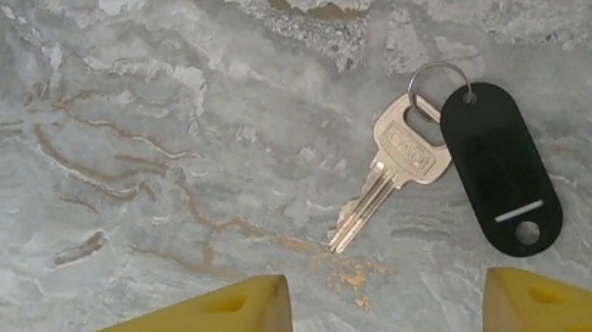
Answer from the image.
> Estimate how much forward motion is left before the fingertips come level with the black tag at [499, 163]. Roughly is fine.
about 6cm
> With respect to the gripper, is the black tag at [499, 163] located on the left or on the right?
right
